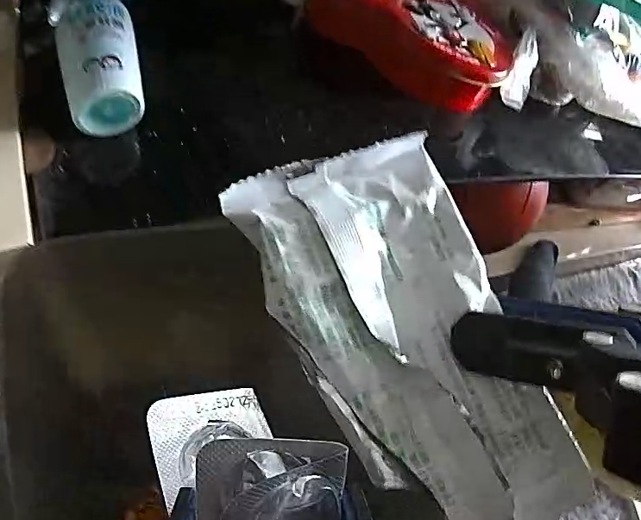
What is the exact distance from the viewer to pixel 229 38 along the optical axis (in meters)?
0.338

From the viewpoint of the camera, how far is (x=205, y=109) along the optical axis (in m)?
0.294

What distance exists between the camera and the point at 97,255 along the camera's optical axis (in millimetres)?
207

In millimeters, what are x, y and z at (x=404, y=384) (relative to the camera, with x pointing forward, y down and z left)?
(143, 34, -23)

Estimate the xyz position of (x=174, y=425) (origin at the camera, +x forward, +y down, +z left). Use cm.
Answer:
(12.3, 4.0, 3.6)

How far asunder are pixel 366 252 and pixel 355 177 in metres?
0.026

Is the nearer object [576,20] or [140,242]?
[140,242]

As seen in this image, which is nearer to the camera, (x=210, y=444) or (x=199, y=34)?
(x=210, y=444)

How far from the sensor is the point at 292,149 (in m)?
0.298

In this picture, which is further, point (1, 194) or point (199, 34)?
point (199, 34)

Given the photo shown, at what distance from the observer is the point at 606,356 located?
10.0 cm

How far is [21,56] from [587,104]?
0.418 meters

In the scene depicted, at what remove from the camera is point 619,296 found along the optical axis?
2.221 feet

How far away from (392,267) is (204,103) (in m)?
0.191

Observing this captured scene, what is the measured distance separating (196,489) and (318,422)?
97 millimetres

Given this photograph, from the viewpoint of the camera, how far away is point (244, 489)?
0.111 m

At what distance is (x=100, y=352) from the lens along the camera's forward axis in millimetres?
187

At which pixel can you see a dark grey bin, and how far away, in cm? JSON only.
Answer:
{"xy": [99, 332], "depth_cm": 19.1}
